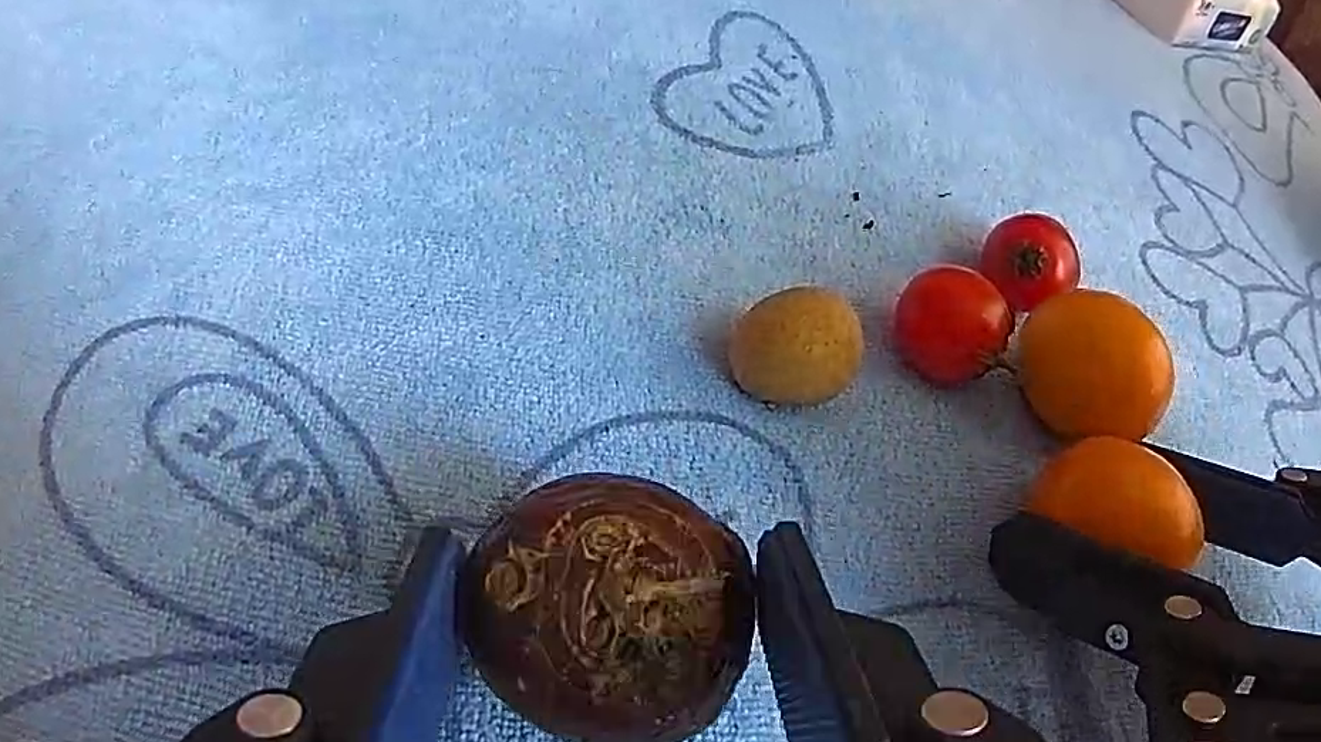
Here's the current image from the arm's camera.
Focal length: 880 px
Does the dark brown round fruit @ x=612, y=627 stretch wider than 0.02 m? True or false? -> true
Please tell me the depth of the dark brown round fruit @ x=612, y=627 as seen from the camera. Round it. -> About 11 cm.
